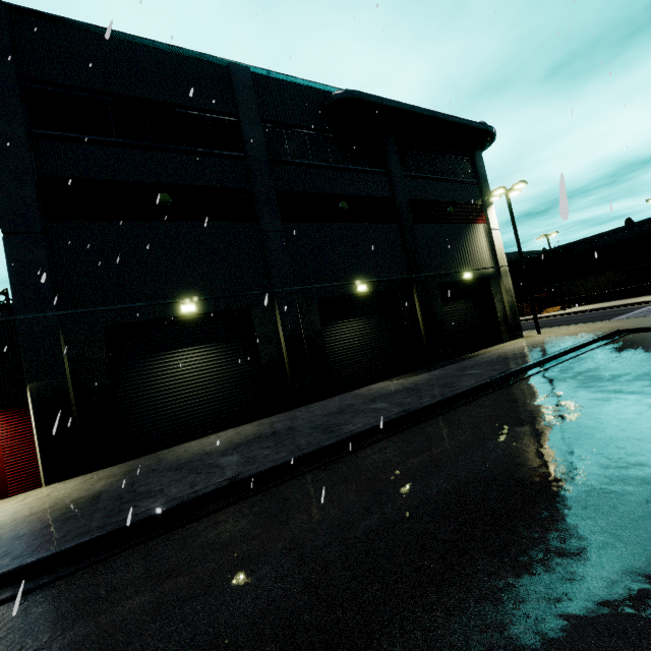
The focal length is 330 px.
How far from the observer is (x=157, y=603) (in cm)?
402

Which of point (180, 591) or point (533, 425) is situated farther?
point (533, 425)

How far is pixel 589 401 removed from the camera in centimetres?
800

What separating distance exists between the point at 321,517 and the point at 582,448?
4.71m

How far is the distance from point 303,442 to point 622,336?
1693 centimetres

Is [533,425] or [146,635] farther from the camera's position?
[533,425]

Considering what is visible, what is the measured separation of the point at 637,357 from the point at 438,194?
13.0 m

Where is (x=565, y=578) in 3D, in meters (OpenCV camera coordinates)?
(2.37, 2.50, 3.22)

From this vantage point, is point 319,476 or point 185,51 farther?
point 185,51

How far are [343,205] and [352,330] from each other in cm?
606

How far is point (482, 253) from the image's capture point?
69.3 feet

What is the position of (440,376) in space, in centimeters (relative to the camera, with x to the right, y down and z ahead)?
(485, 216, 1368)

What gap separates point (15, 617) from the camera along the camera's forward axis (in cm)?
429

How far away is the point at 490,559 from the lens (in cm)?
364

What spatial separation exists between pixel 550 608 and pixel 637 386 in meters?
8.18

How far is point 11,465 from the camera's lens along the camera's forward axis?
29.9 ft

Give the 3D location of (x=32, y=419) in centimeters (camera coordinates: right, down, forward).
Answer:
(-840, 269, 931)

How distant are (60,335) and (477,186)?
2384 centimetres

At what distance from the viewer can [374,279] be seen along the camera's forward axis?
16.1 meters

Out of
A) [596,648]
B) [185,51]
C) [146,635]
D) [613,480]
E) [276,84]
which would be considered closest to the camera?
[596,648]

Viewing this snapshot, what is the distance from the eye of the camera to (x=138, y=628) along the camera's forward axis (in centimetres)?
369

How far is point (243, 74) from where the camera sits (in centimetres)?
1411

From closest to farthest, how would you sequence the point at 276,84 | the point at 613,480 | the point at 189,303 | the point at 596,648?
the point at 596,648
the point at 613,480
the point at 189,303
the point at 276,84
